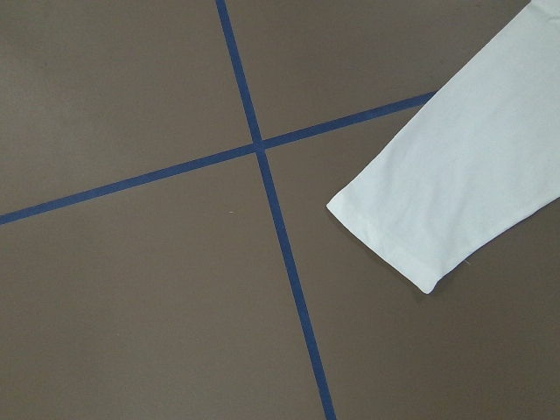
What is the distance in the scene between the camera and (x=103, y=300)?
42.9cm

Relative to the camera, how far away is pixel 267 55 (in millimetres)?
433

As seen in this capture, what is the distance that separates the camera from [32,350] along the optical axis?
1.418ft

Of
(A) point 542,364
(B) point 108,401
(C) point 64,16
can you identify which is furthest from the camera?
(C) point 64,16

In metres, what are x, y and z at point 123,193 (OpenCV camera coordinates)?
(-0.168, -0.020, 0.436)

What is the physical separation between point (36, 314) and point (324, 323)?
307mm

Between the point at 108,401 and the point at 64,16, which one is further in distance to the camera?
the point at 64,16

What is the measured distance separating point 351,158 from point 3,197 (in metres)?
0.382

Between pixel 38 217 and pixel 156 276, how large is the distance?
0.487 feet

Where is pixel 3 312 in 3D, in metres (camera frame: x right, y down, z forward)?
(-0.299, 0.109, 0.438)

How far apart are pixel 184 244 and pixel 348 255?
170 mm

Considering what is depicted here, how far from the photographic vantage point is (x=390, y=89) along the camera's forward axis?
1.374 ft

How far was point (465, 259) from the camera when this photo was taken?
39.9 cm

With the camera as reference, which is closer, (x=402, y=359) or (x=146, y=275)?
(x=402, y=359)

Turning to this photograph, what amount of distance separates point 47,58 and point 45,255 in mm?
221

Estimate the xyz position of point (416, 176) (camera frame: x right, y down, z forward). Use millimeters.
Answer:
(136, -36, 409)

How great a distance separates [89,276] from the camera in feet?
1.419

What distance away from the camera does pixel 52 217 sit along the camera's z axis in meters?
0.441

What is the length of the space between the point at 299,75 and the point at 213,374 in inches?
12.67

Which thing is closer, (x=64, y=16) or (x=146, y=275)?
(x=146, y=275)

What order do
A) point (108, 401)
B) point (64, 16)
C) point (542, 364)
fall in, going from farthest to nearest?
1. point (64, 16)
2. point (108, 401)
3. point (542, 364)

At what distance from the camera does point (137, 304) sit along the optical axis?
426 mm

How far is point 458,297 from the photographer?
397 millimetres
